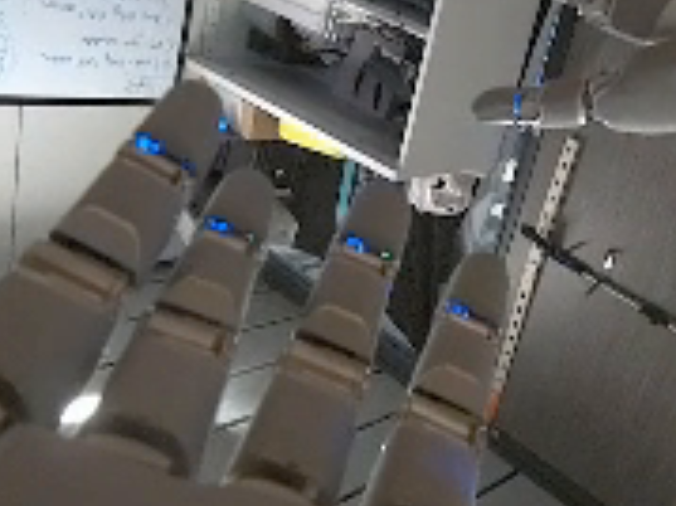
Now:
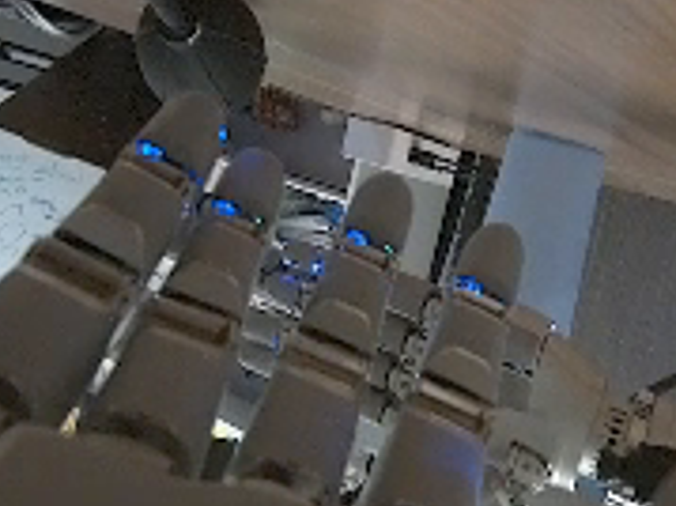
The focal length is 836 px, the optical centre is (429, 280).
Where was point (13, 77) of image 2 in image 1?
out of view
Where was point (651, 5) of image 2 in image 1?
out of view
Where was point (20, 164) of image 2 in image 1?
out of view
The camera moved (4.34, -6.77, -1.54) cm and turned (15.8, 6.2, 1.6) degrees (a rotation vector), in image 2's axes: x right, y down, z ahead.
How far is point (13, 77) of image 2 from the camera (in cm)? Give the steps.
In image 1: out of view, so can't triangulate
Depth by eye ≈ 206.8 cm
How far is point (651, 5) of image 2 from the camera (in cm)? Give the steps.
In image 1: out of view, so can't triangulate
Depth by eye ≈ 20.5 cm
